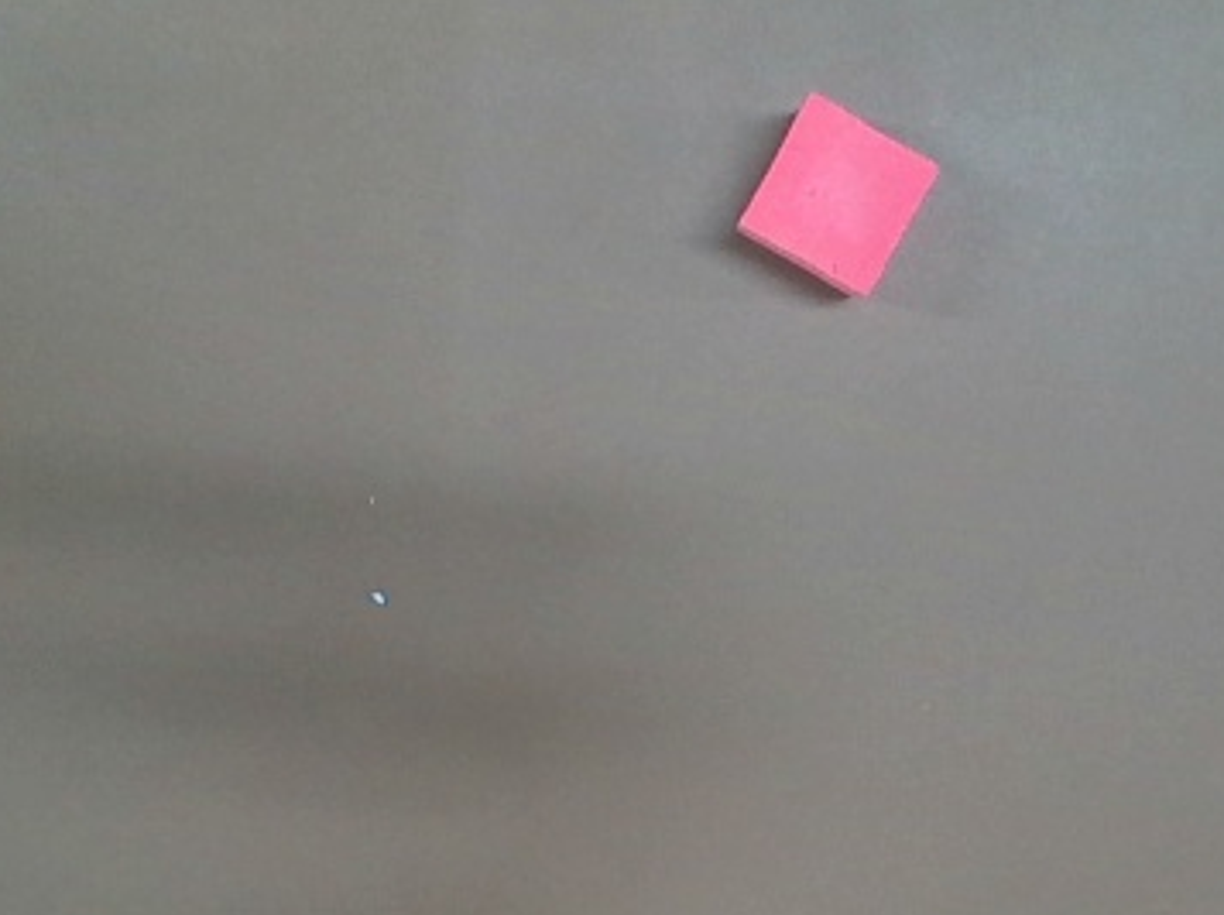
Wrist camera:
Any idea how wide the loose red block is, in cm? 6.1 cm
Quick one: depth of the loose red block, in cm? 53.7 cm
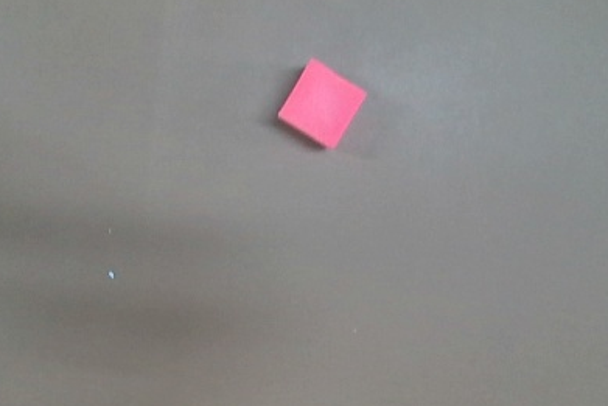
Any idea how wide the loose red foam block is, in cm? 6.4 cm
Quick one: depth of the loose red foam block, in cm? 55.5 cm
